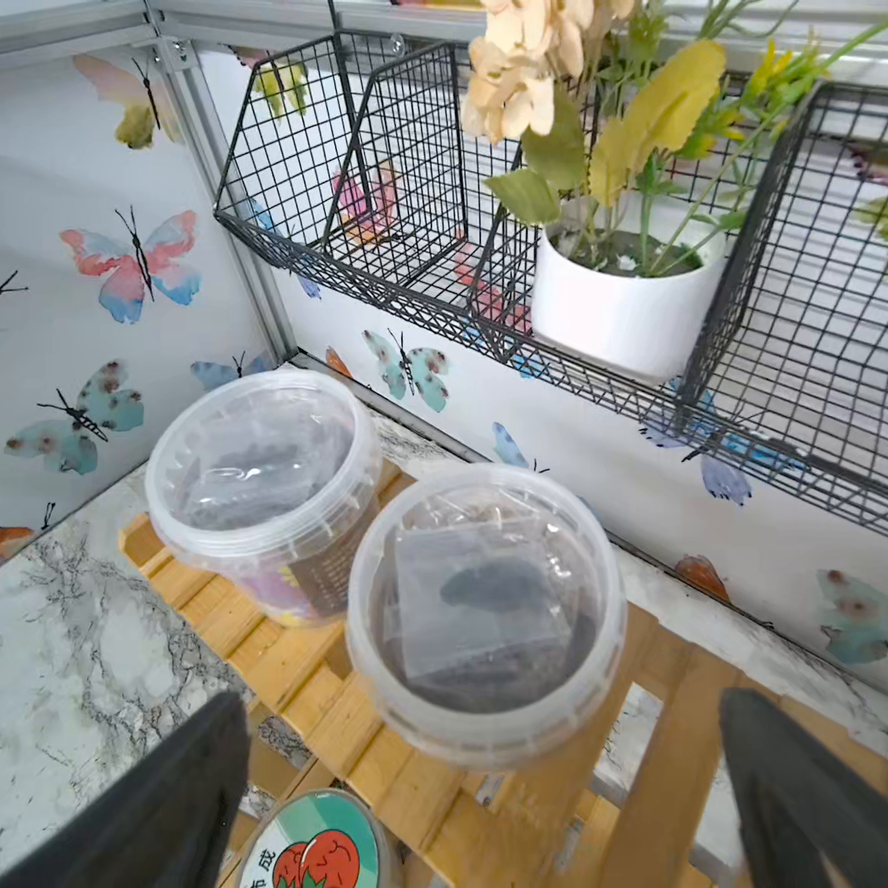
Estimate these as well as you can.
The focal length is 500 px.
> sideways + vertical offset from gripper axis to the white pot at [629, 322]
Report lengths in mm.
right by 72 and up by 30
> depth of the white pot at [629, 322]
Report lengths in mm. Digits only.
234
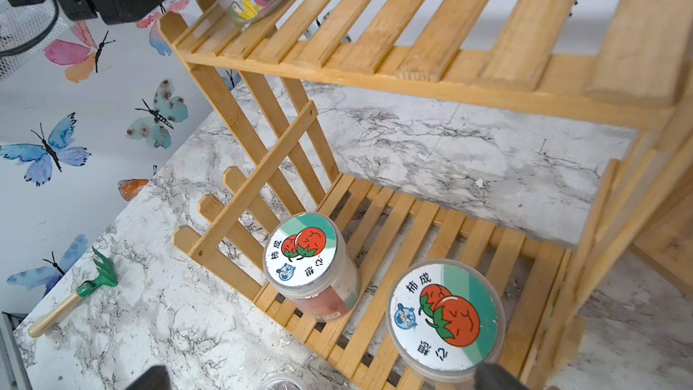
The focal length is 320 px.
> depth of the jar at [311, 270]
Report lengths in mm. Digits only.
300
